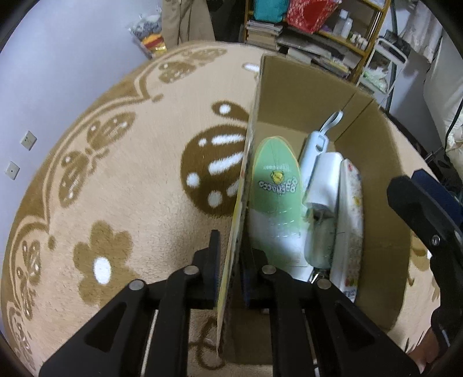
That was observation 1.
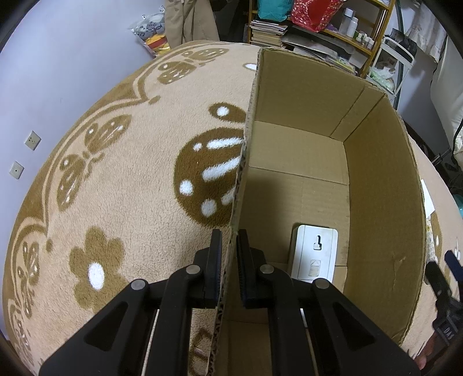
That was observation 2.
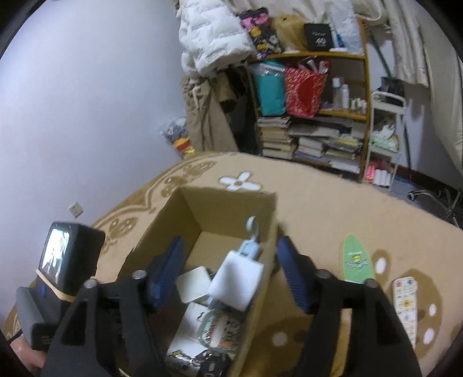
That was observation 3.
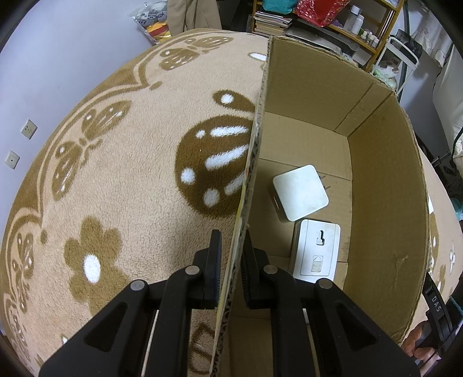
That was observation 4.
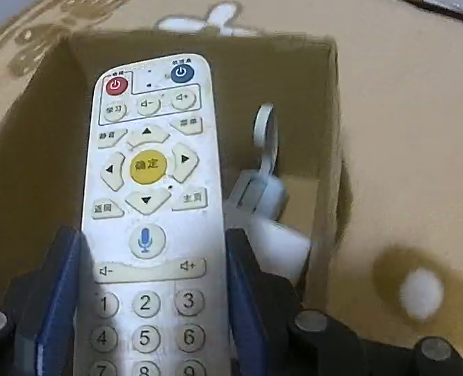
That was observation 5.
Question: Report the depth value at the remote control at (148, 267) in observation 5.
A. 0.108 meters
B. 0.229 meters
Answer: A.

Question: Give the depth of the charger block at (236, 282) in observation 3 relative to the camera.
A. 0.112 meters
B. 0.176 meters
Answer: B.

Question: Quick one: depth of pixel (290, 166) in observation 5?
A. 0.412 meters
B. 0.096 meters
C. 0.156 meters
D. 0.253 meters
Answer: D.

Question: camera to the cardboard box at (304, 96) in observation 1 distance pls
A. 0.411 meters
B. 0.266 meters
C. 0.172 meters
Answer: C.

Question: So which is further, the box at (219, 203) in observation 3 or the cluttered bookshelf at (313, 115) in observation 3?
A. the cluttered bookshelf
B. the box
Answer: A.

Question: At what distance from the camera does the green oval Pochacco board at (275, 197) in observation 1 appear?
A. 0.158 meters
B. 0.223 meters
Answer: A.

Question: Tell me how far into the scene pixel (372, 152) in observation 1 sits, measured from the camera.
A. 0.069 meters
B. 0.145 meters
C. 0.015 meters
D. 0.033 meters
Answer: B.

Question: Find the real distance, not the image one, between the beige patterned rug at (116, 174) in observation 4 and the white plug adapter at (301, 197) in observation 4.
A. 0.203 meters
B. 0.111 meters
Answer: A.

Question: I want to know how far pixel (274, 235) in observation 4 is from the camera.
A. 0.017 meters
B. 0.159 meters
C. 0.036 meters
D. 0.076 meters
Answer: B.

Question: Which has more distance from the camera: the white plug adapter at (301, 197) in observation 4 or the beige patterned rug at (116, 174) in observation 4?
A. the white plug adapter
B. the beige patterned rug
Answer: B.

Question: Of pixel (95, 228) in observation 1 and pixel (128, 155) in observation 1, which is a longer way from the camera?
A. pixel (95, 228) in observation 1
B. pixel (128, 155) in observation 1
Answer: B.

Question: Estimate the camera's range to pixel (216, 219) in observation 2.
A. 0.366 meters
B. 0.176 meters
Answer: B.

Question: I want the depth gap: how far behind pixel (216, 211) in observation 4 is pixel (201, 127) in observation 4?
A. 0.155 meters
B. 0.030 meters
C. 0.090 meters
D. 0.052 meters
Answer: B.

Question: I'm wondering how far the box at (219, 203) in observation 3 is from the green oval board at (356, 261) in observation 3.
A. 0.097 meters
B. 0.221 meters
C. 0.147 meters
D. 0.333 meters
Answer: B.

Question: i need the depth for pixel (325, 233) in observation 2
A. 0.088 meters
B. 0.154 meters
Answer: B.

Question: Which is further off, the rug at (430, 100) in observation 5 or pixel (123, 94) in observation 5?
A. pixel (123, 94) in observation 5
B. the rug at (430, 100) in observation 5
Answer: B.

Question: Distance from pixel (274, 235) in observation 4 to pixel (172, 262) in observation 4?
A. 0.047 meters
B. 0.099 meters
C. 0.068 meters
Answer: B.

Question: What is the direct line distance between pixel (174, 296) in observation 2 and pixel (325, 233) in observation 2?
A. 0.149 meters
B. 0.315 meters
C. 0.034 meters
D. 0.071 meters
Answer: A.

